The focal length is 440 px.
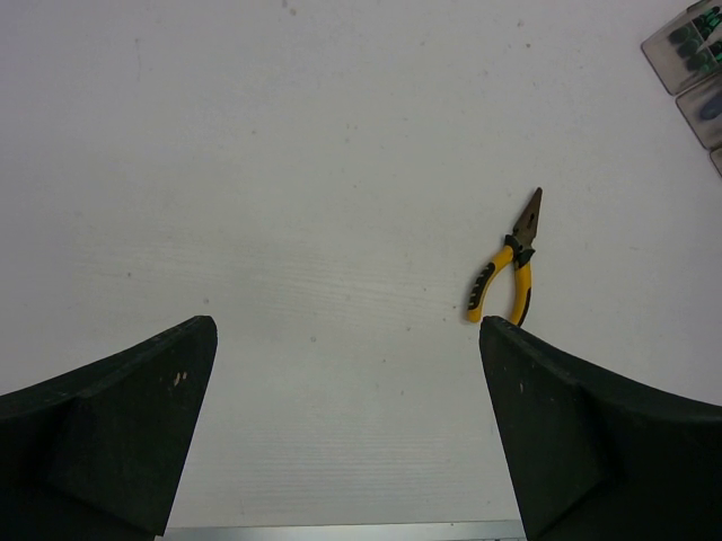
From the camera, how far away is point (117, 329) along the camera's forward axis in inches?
13.06

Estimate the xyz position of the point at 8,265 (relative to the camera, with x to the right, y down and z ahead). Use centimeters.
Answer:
(-26.1, -0.8, 31.9)

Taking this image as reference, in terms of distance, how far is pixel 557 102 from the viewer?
1.572 ft

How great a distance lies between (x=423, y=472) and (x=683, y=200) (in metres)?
0.429

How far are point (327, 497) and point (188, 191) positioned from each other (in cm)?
27.4

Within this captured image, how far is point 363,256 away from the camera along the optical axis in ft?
1.285

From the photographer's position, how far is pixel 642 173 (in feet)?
1.621

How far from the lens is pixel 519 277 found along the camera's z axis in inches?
16.66

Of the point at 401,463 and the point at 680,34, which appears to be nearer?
the point at 401,463

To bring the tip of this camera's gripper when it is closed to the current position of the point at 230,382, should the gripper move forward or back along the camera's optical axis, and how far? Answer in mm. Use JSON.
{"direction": "forward", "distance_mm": 197}

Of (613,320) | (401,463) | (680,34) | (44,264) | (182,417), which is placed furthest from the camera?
(680,34)

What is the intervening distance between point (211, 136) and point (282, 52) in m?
0.108

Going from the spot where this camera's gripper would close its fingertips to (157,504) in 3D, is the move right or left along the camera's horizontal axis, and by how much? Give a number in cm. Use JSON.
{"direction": "left", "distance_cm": 4.6}

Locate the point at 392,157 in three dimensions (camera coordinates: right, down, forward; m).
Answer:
(0.027, -0.113, 0.415)

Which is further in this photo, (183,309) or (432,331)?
(432,331)

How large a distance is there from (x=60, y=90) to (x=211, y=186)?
0.138 m

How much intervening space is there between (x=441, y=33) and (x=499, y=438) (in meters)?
0.406

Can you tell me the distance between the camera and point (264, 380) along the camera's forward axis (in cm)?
35.4

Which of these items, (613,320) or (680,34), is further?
(680,34)

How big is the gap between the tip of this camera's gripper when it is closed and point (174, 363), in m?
0.055

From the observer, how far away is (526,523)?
0.358 feet

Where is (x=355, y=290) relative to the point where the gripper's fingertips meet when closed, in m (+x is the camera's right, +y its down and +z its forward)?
(-0.001, -0.005, 0.235)

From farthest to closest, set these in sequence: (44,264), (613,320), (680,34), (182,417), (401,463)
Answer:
(680,34) > (613,320) > (401,463) > (44,264) > (182,417)

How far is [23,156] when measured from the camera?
1.093ft

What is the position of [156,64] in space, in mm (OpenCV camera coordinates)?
(-176, -180, 371)

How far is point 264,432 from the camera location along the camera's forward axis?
1.142ft

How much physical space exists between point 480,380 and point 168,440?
13.06 inches
